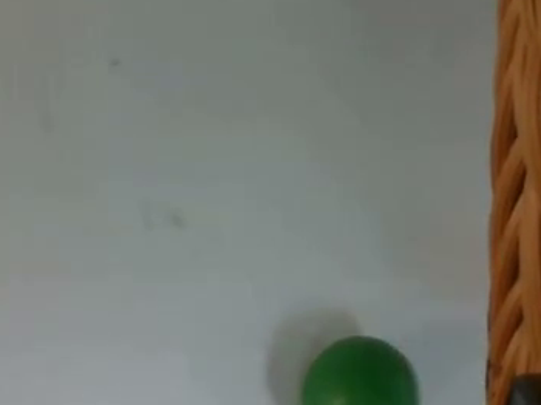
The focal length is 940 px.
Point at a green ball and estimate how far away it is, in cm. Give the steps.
Pixel: (360, 402)
Edge pixels: (302, 398), (418, 398)
Span in the image = 418 - 302 = 116 px
Real span ≈ 4.2 cm
Distance from the camera = focal length * real span / span in the image = 940 * 4.2 / 116 = 34.0 cm
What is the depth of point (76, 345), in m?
0.325
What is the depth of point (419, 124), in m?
0.385
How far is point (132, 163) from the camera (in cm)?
33.3
